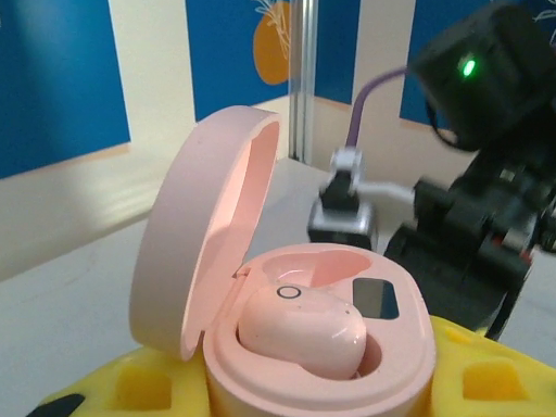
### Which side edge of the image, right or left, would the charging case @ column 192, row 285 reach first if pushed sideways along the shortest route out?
left

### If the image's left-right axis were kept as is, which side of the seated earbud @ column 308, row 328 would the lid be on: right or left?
left

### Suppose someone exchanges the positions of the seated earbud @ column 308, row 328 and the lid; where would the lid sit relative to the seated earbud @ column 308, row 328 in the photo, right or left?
right

